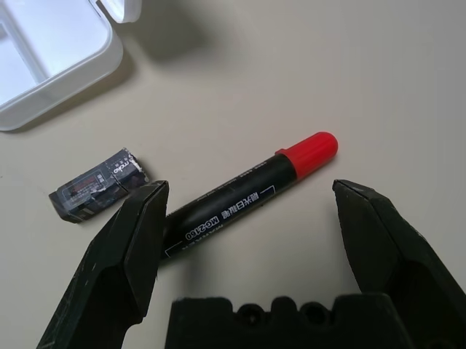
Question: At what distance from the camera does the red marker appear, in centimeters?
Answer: approximately 14.3 cm

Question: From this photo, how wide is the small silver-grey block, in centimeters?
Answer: approximately 2.1 cm

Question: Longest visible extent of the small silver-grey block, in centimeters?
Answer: approximately 4.4 cm

